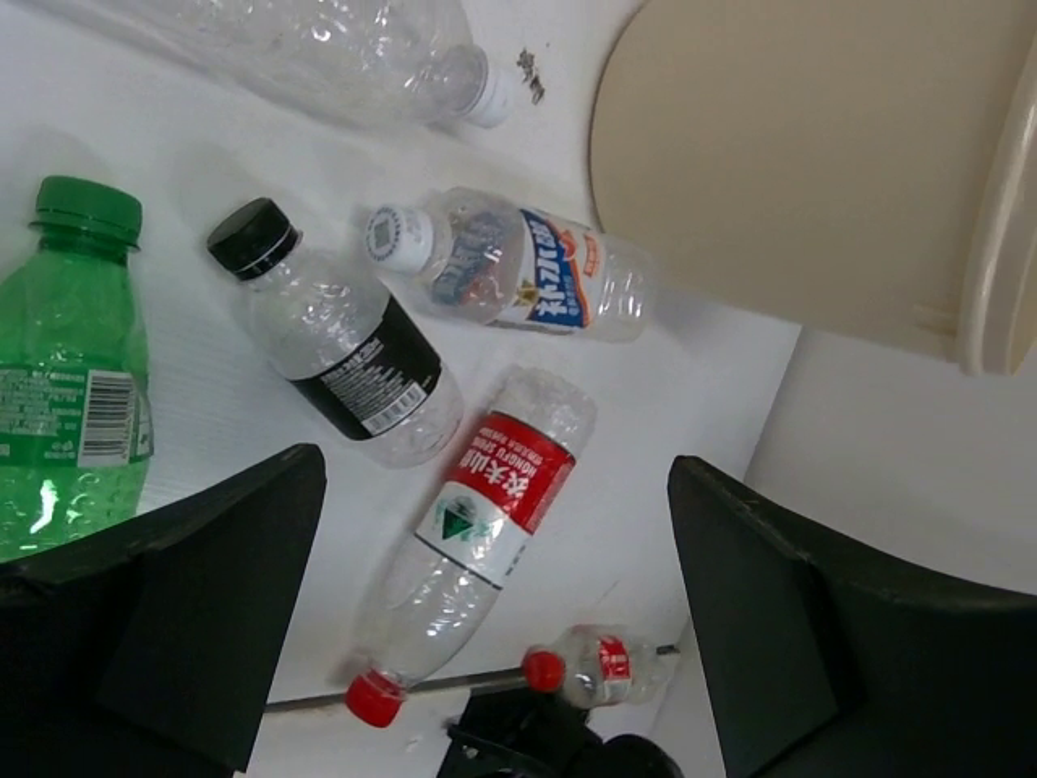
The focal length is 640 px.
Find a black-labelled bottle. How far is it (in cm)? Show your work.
Pixel: (326, 323)
Opposite edges: (232, 214), (438, 452)
Size in pixels = sqrt((438 - 232)**2 + (452 - 214)**2) = 315 px
Actual size ~ 13.5 cm
Distance from the camera = focal length * actual size / size in pixels = 640 * 13.5 / 315 = 27.4 cm
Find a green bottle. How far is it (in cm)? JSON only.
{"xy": [73, 341], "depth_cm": 19.4}
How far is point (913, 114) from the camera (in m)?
0.27
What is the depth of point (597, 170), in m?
0.41
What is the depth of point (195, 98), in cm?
24.3
